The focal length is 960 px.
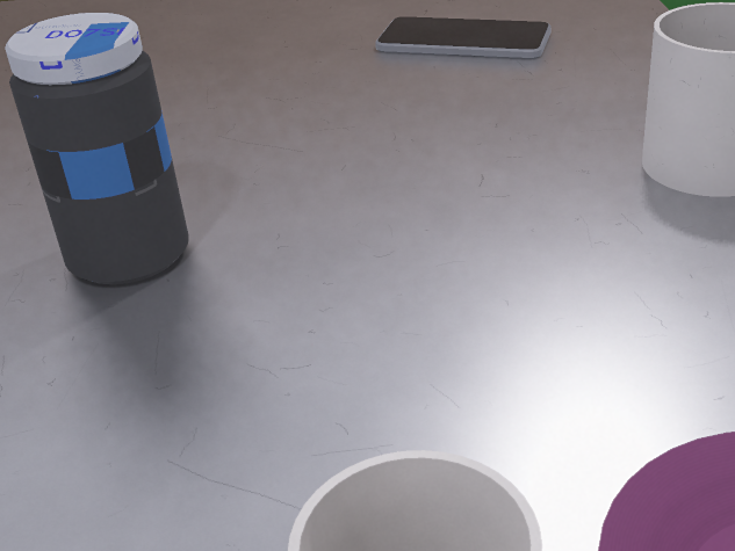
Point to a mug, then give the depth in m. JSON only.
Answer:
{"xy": [720, 96], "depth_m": 0.545}

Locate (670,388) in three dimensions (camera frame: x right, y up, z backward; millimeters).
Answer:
(140, -52, -442)

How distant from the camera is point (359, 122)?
2.317 feet

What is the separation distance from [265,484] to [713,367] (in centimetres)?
21.6

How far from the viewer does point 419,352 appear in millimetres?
479

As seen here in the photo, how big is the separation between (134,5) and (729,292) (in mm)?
695

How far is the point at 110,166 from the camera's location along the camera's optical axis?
506 millimetres

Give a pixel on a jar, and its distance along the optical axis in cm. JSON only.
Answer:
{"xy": [99, 145], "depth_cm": 49.8}

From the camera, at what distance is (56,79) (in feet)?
1.57

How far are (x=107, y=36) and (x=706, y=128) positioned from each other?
1.110 ft

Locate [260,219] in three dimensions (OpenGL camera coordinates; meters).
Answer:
(-0.066, 0.034, -0.600)

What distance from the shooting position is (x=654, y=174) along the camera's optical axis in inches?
23.68

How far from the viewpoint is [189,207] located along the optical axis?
0.62m

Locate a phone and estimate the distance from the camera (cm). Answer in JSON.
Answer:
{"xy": [465, 37], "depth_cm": 81.0}

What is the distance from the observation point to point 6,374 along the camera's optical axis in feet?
1.61

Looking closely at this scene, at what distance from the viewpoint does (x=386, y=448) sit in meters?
0.42

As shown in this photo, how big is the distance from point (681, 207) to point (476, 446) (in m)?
0.24
